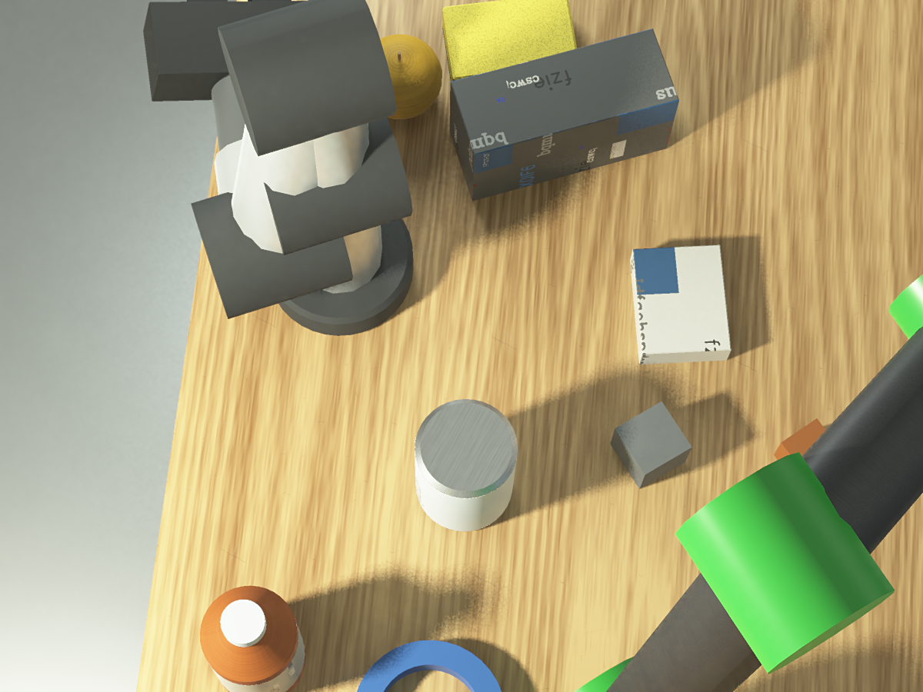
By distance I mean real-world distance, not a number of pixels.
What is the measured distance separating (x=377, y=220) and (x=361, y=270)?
0.118 metres

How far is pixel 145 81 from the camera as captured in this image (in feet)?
8.041

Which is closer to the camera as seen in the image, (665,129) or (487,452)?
(487,452)

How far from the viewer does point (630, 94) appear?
5.010ft

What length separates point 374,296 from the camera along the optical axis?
5.023 feet

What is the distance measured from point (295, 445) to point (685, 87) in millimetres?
439

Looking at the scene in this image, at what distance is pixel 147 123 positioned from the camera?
243.3 cm

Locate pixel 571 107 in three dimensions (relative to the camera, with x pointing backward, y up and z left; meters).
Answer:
(-1.523, 0.184, -0.085)

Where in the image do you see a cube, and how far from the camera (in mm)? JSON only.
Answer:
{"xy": [650, 444], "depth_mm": 1488}

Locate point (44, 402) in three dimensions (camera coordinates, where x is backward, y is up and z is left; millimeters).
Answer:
(-2316, -66, 488)

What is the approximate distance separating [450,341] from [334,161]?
0.856 ft

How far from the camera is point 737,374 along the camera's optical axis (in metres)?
1.551

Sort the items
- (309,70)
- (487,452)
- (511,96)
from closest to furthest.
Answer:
(309,70), (487,452), (511,96)

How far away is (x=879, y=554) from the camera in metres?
1.506

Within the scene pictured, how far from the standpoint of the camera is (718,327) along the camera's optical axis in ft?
5.036

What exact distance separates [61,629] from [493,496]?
95.8 centimetres

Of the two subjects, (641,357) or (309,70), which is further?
(641,357)

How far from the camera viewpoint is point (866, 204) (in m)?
1.599
